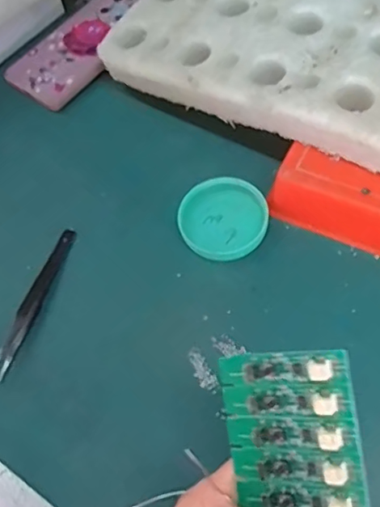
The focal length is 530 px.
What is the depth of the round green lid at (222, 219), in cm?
40.2
